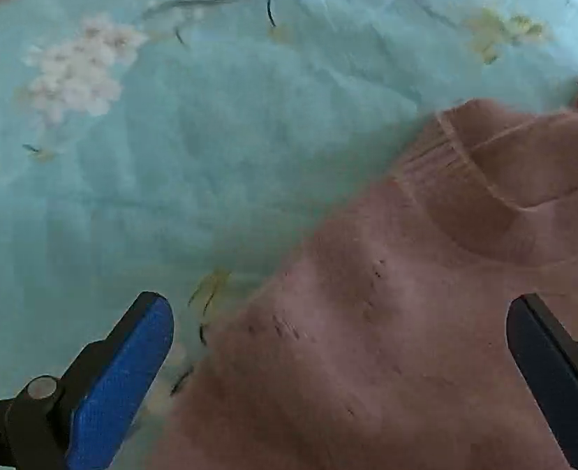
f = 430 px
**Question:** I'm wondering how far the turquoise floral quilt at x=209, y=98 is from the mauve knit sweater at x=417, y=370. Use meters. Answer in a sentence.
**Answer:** The mauve knit sweater at x=417, y=370 and the turquoise floral quilt at x=209, y=98 are 0.150m apart.

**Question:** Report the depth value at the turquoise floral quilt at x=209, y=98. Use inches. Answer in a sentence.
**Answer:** The turquoise floral quilt at x=209, y=98 sits 7.7in from the camera.

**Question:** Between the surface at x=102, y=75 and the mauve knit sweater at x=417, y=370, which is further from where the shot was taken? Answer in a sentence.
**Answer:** Comparing the surface at x=102, y=75 and the mauve knit sweater at x=417, y=370, the more distant object is the surface at x=102, y=75.

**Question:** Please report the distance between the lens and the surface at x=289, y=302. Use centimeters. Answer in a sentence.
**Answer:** Looking through the camera, the surface at x=289, y=302 is about 15.7cm away.

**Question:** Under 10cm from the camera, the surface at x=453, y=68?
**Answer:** no

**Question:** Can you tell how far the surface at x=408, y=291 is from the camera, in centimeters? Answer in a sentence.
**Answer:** In camera coordinates, the surface at x=408, y=291 has a depth of 15.7cm.

